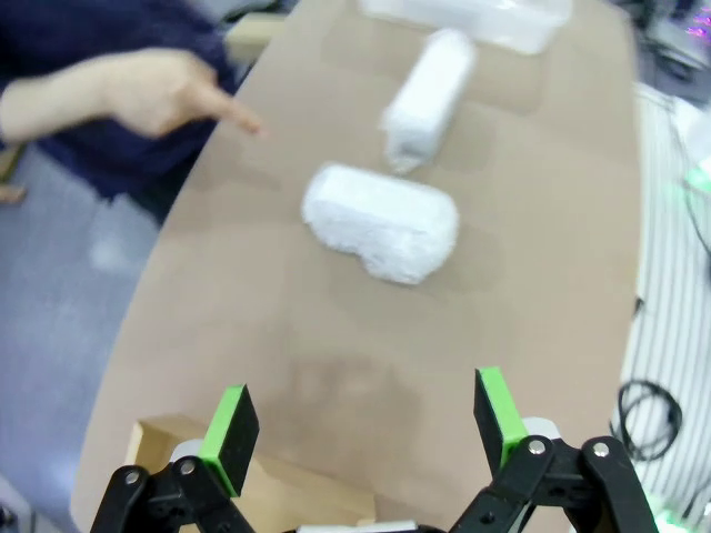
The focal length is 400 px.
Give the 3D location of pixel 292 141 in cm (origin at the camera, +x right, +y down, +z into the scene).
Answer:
(-8.6, -16.9, 50.0)

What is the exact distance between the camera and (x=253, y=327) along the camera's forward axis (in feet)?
1.44

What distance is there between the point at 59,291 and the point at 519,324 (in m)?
1.83

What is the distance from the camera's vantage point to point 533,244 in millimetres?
454

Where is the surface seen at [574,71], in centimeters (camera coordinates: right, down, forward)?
(34.4, -32.2, 52.7)

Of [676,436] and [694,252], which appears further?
[694,252]

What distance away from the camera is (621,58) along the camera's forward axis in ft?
1.77

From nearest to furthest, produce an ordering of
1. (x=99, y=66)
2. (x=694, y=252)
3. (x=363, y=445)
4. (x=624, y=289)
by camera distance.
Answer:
(x=99, y=66) < (x=363, y=445) < (x=624, y=289) < (x=694, y=252)

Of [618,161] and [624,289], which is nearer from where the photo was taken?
[624,289]

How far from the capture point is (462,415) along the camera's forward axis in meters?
0.41

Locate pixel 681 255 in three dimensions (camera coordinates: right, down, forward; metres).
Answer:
(0.597, -0.031, 0.582)

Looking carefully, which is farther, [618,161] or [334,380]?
[618,161]

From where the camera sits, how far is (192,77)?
0.30 meters

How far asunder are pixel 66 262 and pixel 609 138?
1.96 meters

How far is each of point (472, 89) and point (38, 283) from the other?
193.8 cm

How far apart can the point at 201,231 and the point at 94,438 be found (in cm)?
30.4

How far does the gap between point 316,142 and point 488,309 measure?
294 millimetres

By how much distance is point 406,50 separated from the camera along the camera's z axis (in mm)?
539

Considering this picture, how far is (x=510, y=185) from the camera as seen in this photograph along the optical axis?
0.47 meters

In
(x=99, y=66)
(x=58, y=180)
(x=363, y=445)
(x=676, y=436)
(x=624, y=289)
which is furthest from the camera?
(x=58, y=180)

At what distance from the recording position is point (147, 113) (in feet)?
0.99

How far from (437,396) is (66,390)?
164.5 centimetres

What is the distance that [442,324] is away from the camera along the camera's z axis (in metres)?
0.43
